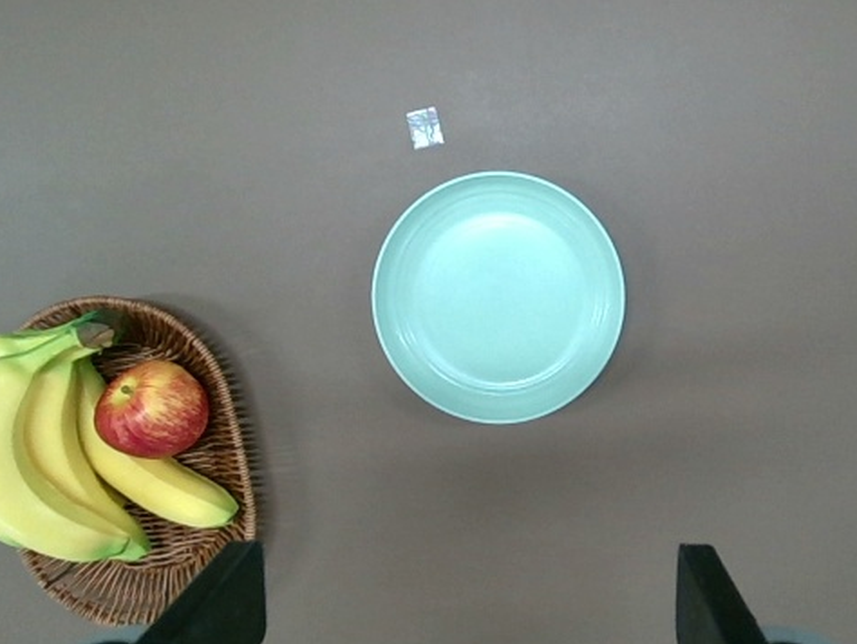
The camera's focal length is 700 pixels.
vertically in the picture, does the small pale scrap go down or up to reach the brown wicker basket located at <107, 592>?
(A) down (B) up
A
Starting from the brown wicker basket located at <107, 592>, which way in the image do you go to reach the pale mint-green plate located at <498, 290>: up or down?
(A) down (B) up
B
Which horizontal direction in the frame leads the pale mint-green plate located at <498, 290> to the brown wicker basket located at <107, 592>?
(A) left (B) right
A
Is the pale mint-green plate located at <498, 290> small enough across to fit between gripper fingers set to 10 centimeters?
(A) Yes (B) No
B
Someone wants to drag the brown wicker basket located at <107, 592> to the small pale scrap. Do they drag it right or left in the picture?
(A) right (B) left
A
